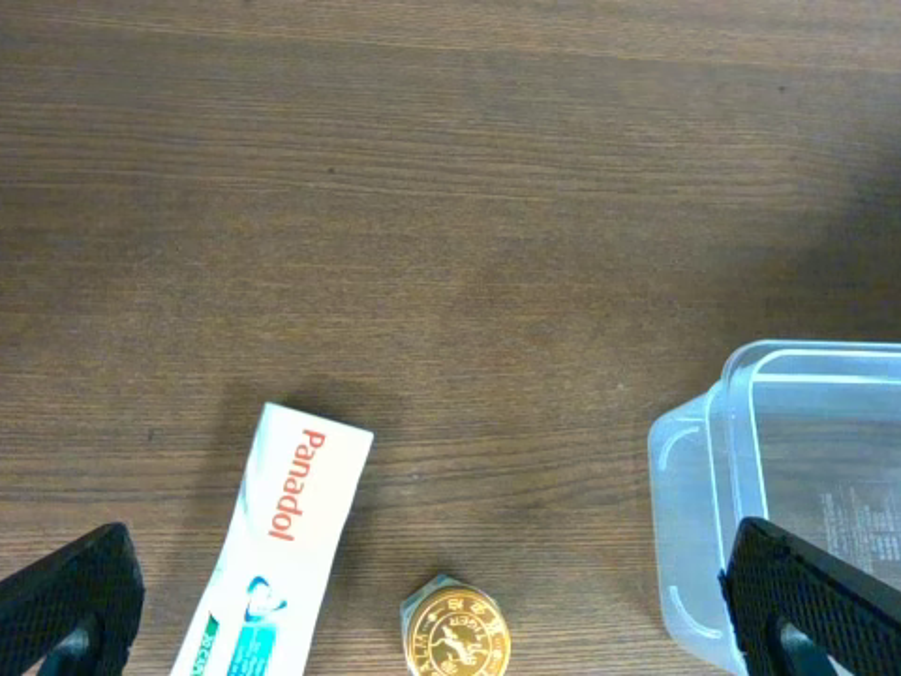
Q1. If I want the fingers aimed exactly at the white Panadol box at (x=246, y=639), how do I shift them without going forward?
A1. Left 0.075 m, down 0.138 m.

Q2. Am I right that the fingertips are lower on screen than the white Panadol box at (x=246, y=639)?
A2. No.

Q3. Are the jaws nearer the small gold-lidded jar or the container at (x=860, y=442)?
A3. The small gold-lidded jar.

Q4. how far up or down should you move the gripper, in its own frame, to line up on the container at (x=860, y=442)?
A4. Down 0.119 m.

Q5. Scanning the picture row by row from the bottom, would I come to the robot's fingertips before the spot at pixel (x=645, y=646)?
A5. No.

